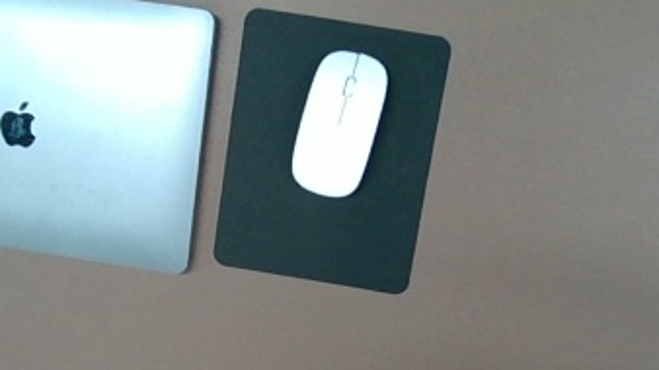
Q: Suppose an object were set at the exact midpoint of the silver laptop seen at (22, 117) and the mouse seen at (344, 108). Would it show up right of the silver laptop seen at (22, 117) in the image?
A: Yes.
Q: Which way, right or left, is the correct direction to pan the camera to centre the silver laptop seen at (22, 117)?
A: Left.
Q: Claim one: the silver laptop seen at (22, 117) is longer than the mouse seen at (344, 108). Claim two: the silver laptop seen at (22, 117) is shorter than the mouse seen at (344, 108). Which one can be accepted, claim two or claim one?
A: Claim one.
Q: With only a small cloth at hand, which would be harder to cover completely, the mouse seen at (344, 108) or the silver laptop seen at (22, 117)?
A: The silver laptop.
